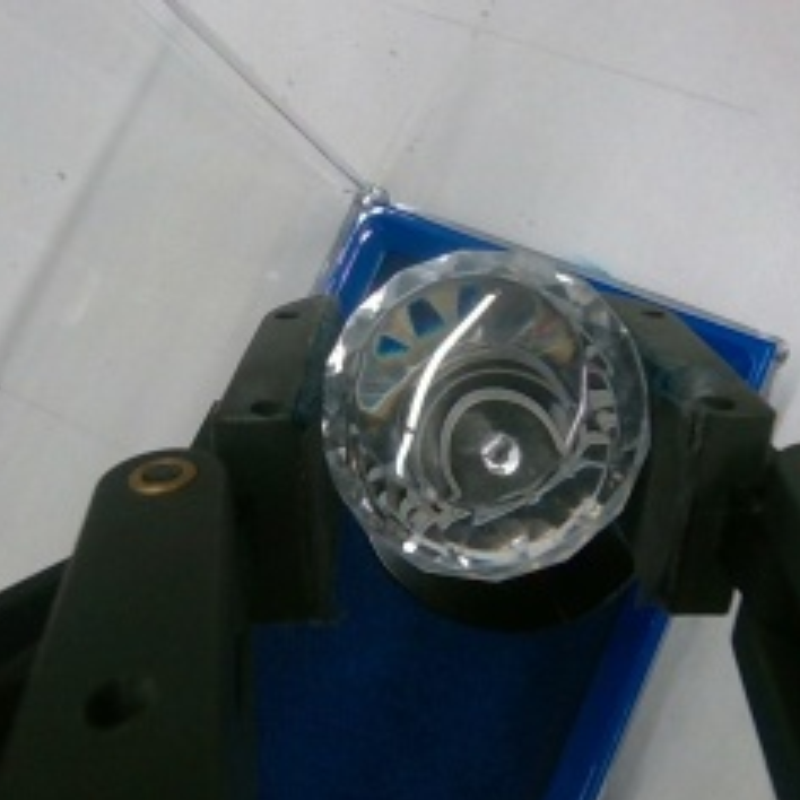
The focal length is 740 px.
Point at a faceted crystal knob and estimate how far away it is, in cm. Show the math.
Position in the image: (520, 398)
Opposite edges: (484, 252), (484, 577)
Size in the image = 577 - 252 = 325 px
Physical size ≈ 4.3 cm
Distance = focal length × physical size / size in the image = 740 × 4.3 / 325 = 9.8 cm
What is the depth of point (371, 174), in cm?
16.6
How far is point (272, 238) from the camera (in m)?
0.167
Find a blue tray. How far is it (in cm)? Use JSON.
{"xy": [428, 713], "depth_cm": 13.0}
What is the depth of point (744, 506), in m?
0.083
